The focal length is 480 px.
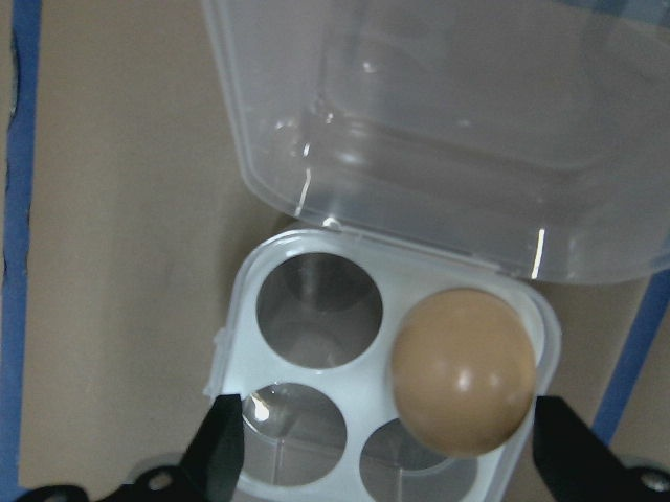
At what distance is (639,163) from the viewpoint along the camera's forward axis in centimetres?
16.8

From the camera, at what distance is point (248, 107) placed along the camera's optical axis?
16.8 centimetres

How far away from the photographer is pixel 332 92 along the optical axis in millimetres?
165

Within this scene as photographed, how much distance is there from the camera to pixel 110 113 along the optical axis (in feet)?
0.560

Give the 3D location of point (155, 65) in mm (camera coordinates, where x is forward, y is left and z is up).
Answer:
(166, 63, 64)

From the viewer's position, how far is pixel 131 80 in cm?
16.7

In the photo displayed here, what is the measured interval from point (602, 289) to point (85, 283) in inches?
7.72

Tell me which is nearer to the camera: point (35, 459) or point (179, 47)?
point (179, 47)

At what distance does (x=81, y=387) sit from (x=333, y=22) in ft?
0.563

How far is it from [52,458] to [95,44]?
170mm

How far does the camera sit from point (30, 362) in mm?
196

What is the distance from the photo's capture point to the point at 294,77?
16.5 centimetres

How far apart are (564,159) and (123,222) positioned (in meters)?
0.161

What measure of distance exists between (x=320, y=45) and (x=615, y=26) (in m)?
0.096

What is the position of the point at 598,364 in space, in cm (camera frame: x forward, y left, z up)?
(18.8, -10.0, -4.4)

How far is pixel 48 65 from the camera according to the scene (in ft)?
0.549

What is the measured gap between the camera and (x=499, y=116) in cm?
16.5

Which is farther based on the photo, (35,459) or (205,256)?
(35,459)

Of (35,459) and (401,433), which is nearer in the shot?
(401,433)

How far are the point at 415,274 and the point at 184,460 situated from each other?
0.277 ft

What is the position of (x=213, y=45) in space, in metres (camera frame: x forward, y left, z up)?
(0.163, 0.043, 0.070)
